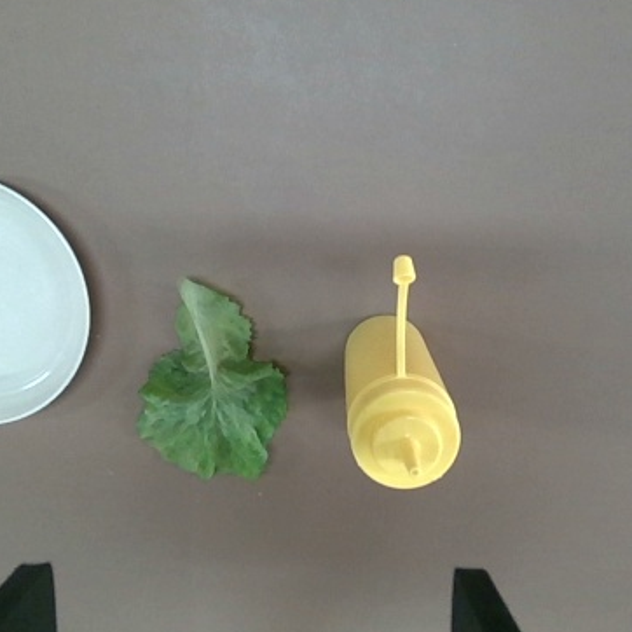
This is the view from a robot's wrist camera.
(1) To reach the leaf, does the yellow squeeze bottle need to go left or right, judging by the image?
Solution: left
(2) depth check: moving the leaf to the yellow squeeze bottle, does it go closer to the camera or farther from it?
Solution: closer
